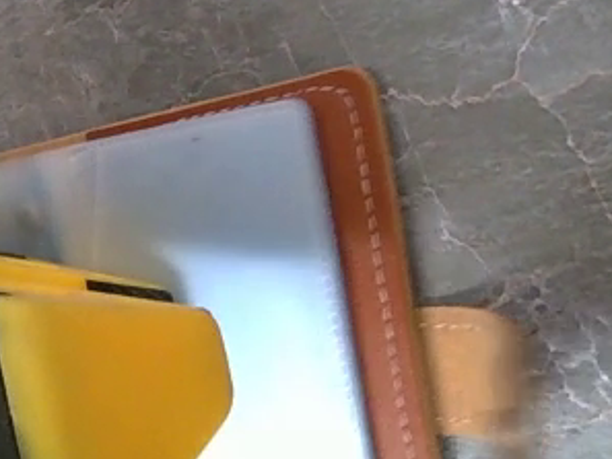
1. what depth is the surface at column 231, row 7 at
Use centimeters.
14 centimeters
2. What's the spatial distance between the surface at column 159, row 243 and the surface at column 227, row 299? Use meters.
0.02 meters
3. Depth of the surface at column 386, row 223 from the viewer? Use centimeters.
14 centimeters
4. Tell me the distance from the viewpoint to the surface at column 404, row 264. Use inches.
5 inches
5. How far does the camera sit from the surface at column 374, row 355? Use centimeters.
14 centimeters
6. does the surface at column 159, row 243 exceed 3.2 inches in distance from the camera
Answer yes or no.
yes
